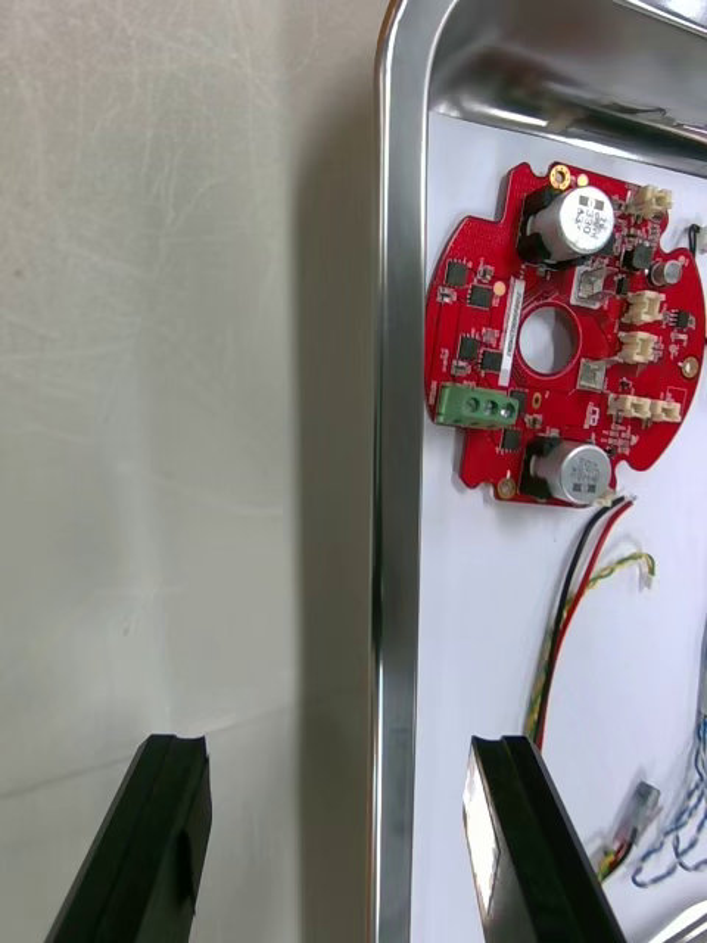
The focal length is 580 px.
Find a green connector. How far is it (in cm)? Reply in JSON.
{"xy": [452, 404], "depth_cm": 14.3}
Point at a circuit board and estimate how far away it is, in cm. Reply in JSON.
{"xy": [634, 361], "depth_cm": 15.5}
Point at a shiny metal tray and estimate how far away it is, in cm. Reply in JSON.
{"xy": [482, 67], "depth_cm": 13.6}
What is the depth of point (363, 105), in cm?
13.6
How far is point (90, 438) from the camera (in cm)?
12.1
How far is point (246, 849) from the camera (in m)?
0.155
